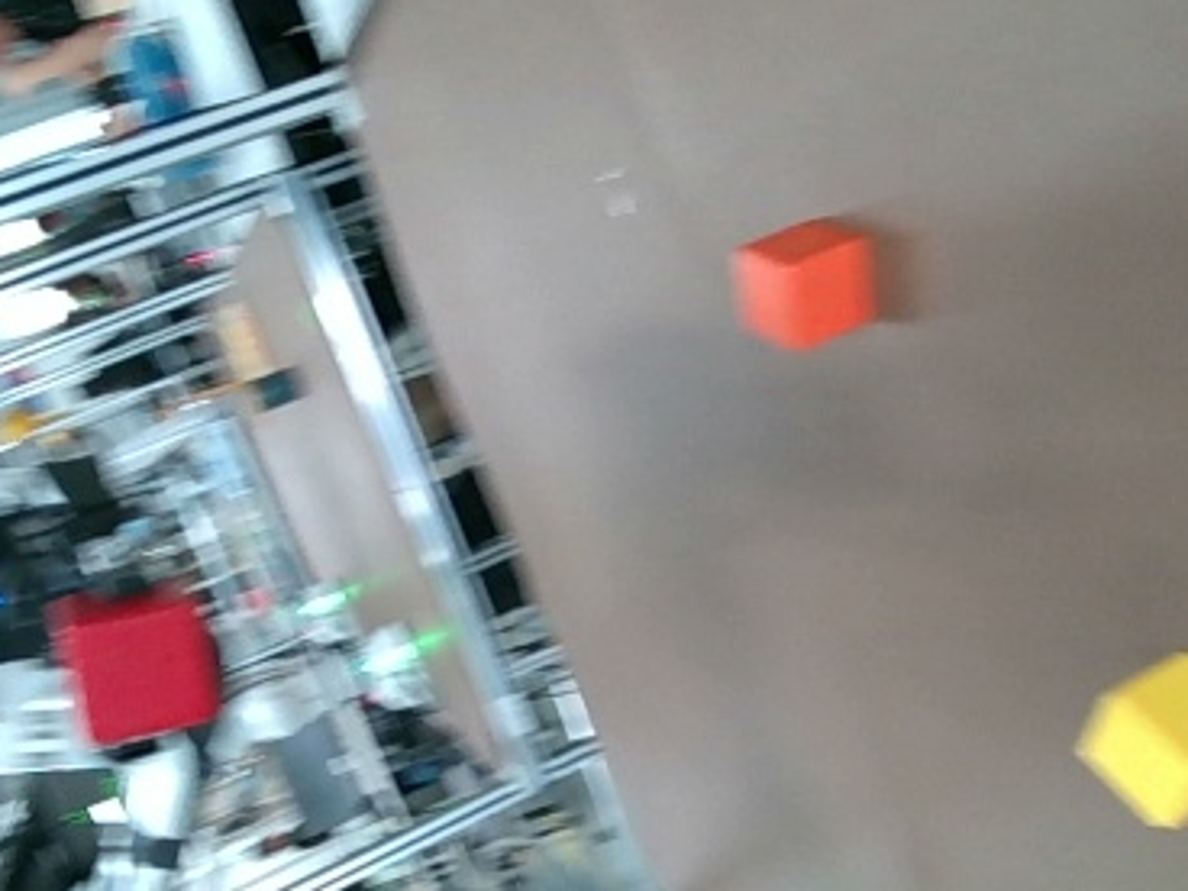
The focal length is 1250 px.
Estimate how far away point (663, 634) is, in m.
1.241
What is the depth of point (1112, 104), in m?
0.481
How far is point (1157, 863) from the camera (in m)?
0.655
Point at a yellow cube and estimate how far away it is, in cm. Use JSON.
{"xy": [1179, 740], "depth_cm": 53.9}
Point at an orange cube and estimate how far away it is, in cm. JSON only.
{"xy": [805, 279], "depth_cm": 65.9}
